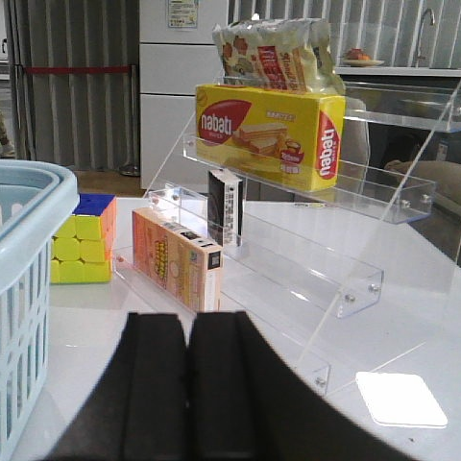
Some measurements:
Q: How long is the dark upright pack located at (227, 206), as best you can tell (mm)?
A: Approx. 82 millimeters.
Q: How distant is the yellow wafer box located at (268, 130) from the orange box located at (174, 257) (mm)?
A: Approx. 169 millimeters.
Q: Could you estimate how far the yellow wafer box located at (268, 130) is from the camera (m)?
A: Approx. 0.491 meters.
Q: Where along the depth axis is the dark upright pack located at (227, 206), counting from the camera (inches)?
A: Approx. 19.4 inches.
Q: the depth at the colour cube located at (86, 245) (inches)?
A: Approx. 22.2 inches.
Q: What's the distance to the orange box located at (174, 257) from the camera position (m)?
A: Approx. 0.519 meters.
